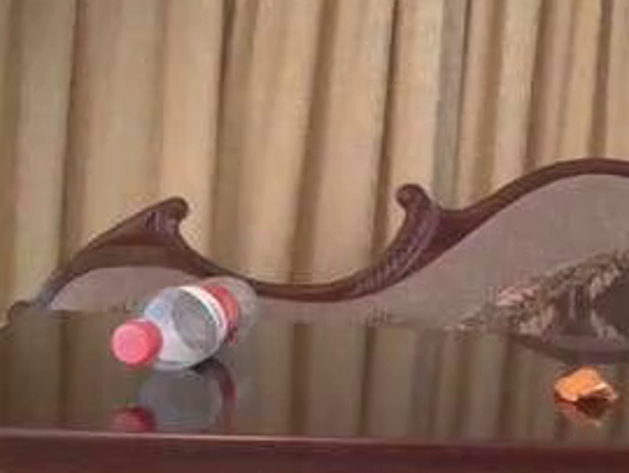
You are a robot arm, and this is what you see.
Give the depth of the point at <157, 166> relative to the camera. Round it. Answer: 2.7 m
Camera distance of the point at <180, 264>? Round it. Answer: 2.1 m
Please report the distance between the lens and the point at <40, 68>. Round it. Answer: 2.6 m
I'd like to know the distance between the point at <180, 264> and the point at <243, 71>. Round it. Answer: 0.8 m
What distance is the point at <208, 1> from the camera at? Round it. Answer: 2.6 m
Of the point at <371, 343> and the point at <22, 292>, which has the smaller depth? Answer: the point at <371, 343>
Is distance camera to the point at <243, 71> smaller than 2 m? Return a boolean. Answer: false
how far the point at <40, 68> from the point at <157, 166>
Round it. Answer: 0.4 m
